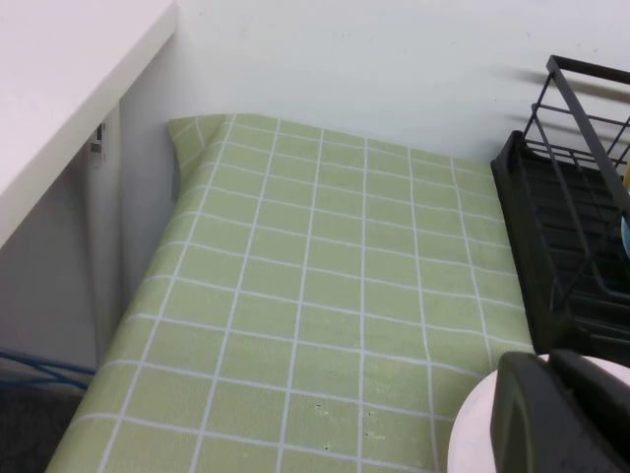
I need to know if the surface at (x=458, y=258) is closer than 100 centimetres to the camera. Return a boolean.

true

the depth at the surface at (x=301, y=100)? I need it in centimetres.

70.0 centimetres

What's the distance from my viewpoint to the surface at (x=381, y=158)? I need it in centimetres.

65.2 centimetres

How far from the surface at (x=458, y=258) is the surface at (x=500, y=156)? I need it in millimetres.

191 millimetres

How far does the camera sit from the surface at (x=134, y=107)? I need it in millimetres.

740 millimetres

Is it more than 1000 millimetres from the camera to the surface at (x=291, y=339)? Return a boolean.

false

